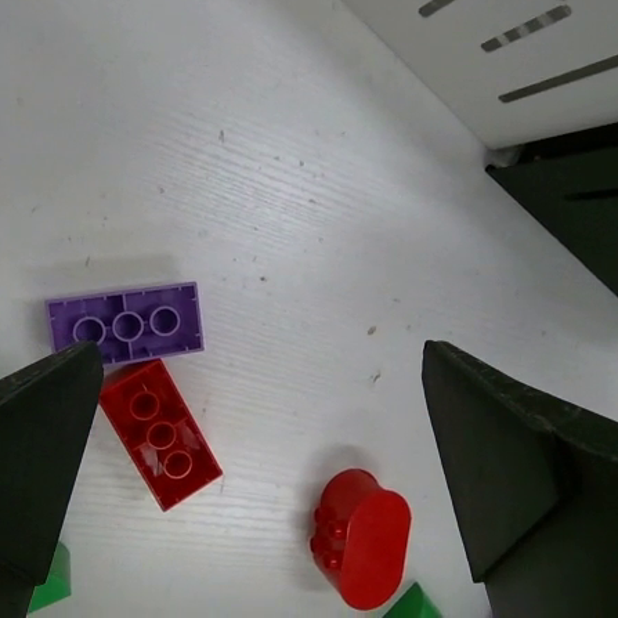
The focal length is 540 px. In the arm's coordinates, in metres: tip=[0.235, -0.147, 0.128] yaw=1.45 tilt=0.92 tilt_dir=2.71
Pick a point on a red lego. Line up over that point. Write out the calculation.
Red lego: pixel (144, 407)
Going straight down, the gripper lands at: (181, 324)
Error right in the picture ≈ -0.017 m
Error up in the picture ≈ -0.035 m
Picture right, in the arm's axes = (cos(yaw), sin(yaw)) = (cos(1.45), sin(1.45)) = (0.121, 0.993)
Picture up, in the arm's axes = (-sin(yaw), cos(yaw)) = (-0.993, 0.121)
Move = error right * picture right + error up * picture up = -0.017 * (0.121, 0.993) + (-0.035) * (-0.993, 0.121) = (0.033, -0.021) m
New position = tip + move = (0.235, -0.147) + (0.033, -0.021) = (0.268, -0.168) m
Length of the move = sqrt(0.033^2 + (-0.021)^2) = 0.039 m
Lined up before moving (within 0.02 m)? 0.039 >= 0.02, so no
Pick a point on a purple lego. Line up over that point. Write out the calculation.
Purple lego: pixel (141, 324)
Going straight down, the gripper lands at: (181, 324)
Error right in the picture ≈ -0.017 m
Error up in the picture ≈ 0.002 m
Picture right, in the arm's axes = (cos(yaw), sin(yaw)) = (cos(1.45), sin(1.45)) = (0.121, 0.993)
Picture up, in the arm's axes = (-sin(yaw), cos(yaw)) = (-0.993, 0.121)
Move = error right * picture right + error up * picture up = -0.017 * (0.121, 0.993) + 0.002 * (-0.993, 0.121) = (-0.004, -0.017) m
New position = tip + move = (0.235, -0.147) + (-0.004, -0.017) = (0.231, -0.164) m
Length of the move = sqrt((-0.004)^2 + (-0.017)^2) = 0.017 m
Lined up before moving (within 0.02 m)? 0.017 < 0.02, so yes
